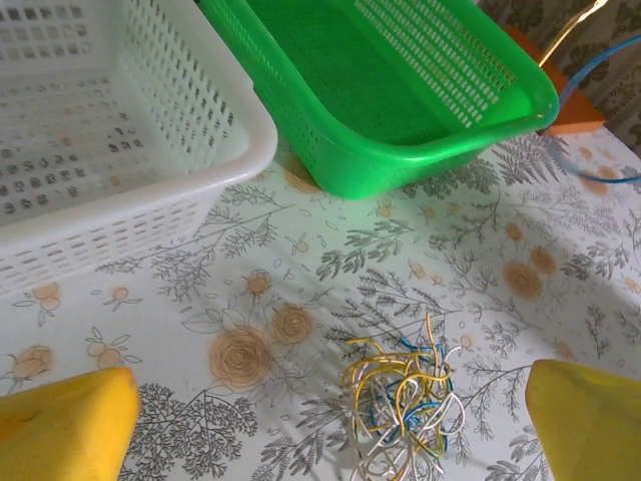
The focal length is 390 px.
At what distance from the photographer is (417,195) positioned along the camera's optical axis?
1.232 feet

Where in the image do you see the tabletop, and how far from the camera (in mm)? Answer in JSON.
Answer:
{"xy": [481, 272], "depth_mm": 347}

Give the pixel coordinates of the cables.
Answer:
[401, 406]

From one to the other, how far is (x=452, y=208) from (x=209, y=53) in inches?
10.01

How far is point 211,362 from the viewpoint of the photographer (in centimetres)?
24.6

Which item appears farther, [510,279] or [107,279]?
[510,279]

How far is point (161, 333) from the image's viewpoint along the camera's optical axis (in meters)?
0.247

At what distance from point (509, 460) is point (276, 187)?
0.873 ft

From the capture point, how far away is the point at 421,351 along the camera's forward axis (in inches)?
11.20

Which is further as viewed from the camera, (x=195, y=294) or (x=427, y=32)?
(x=427, y=32)

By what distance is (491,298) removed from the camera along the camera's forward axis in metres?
0.334

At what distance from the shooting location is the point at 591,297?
368 millimetres

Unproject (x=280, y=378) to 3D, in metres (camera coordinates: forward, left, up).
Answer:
(0.252, 0.028, -0.089)

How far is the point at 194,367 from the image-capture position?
0.792ft

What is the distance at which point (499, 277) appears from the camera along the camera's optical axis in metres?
0.350

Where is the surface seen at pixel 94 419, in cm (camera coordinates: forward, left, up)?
(7.9, 4.7, -3.7)

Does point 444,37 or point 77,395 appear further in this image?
point 444,37

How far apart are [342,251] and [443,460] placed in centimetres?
16.3

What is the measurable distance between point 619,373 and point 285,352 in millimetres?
287
